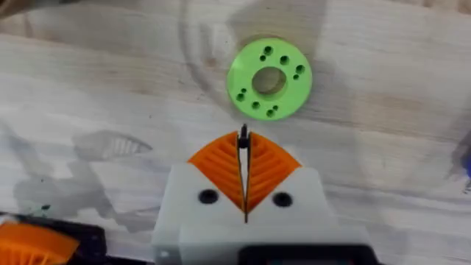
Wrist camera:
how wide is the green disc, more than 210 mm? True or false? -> False
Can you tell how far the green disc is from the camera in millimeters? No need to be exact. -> 276 mm
